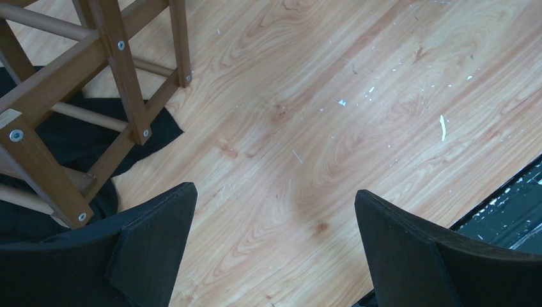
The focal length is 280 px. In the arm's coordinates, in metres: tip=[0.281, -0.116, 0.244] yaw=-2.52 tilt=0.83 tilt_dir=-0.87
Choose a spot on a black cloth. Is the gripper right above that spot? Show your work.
Black cloth: pixel (78, 140)
Going straight down, the gripper lands at: (291, 161)
Offset right in the image ≈ -0.267 m
Offset up in the image ≈ 0.025 m
Image right, in the arm's axes = (cos(yaw), sin(yaw)) = (cos(-2.52), sin(-2.52)) = (-0.813, -0.582)
Image up, in the arm's axes = (-sin(yaw), cos(yaw)) = (0.582, -0.813)
Move = offset right * image right + offset up * image up = -0.267 * (-0.813, -0.582) + 0.025 * (0.582, -0.813) = (0.232, 0.135) m
New position = tip + move = (0.281, -0.116) + (0.232, 0.135) = (0.513, 0.019) m
Distance to move = sqrt(0.232^2 + 0.135^2) = 0.268 m
Lined up (within 0.02 m)? 0.268 >= 0.02, so no
